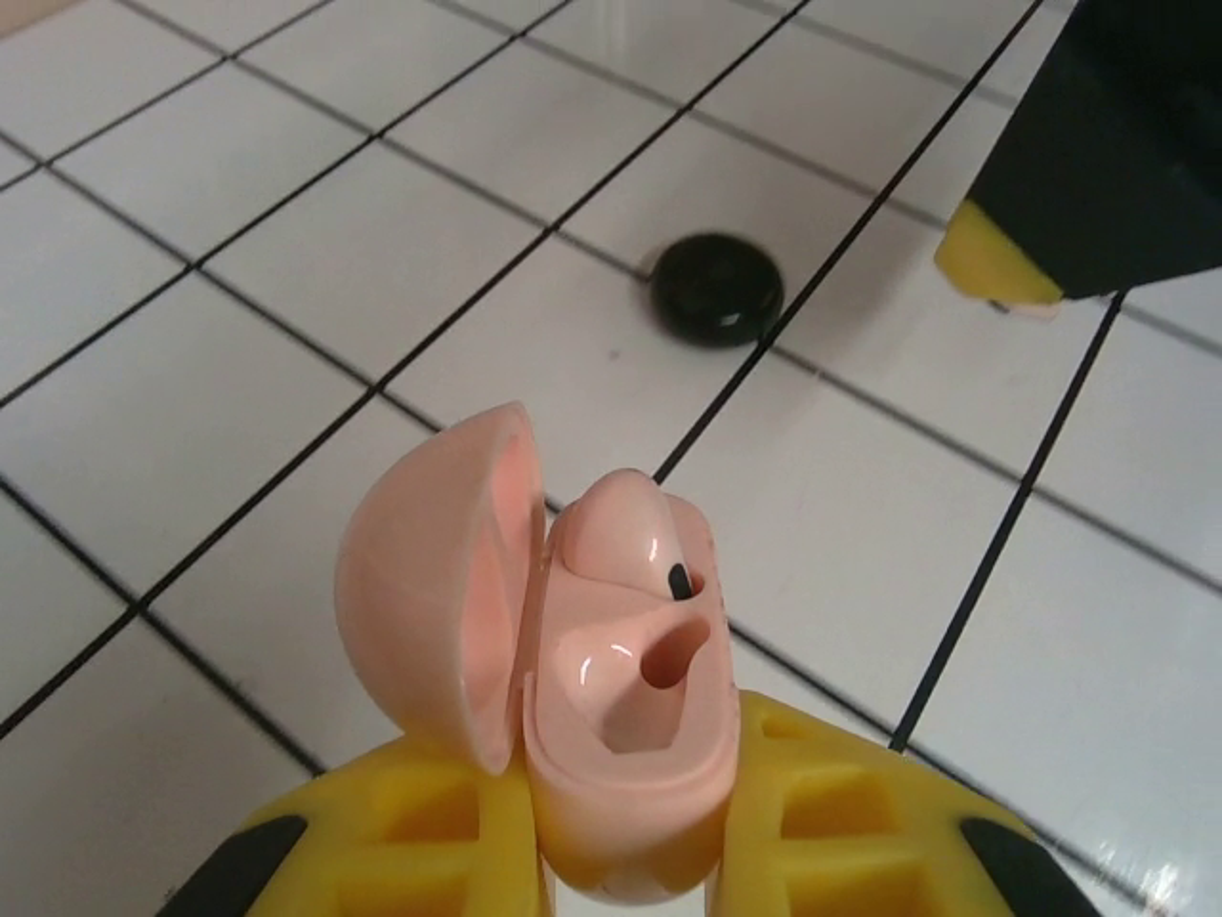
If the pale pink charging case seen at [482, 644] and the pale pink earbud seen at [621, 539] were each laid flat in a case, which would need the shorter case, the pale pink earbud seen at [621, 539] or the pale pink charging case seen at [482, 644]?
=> the pale pink earbud
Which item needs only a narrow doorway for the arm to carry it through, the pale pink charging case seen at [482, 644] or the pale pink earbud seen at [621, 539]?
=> the pale pink earbud
